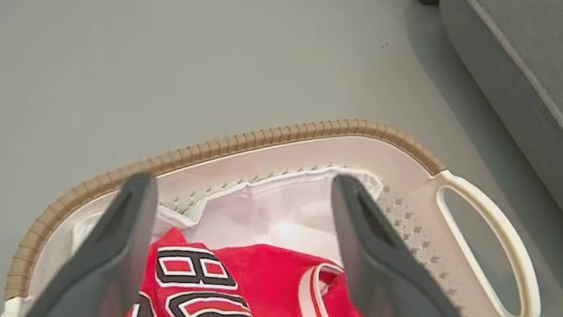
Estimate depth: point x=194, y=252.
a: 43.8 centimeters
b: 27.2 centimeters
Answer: b: 27.2 centimeters
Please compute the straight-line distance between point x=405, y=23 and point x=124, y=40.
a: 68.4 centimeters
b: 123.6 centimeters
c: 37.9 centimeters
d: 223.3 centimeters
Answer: c: 37.9 centimeters
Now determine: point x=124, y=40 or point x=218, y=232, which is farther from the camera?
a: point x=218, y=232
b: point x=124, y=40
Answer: b: point x=124, y=40
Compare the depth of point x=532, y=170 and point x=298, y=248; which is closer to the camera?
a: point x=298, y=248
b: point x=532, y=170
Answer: a: point x=298, y=248
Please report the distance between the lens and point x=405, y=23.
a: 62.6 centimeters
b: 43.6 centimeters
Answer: a: 62.6 centimeters
